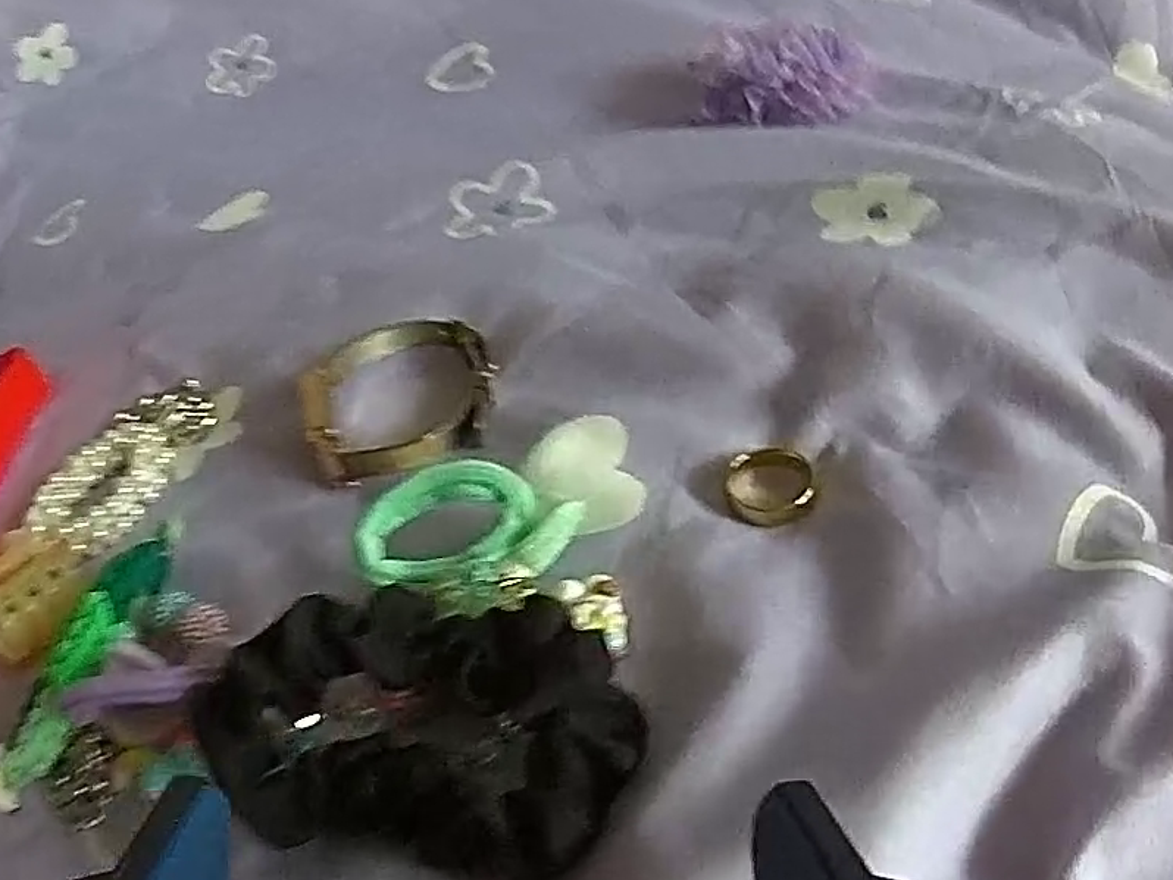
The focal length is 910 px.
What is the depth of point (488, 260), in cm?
33.5
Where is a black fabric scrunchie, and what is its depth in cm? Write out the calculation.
Location: (510, 748)
Edges: (200, 686), (642, 760)
Apparent size = sqrt((642 - 200)**2 + (760 - 686)**2) = 448 px
Real size ~ 9.1 cm
Depth = focal length * real size / apparent size = 910 * 9.1 / 448 = 18.5 cm
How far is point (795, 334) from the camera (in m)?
0.267
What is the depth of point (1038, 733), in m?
0.152
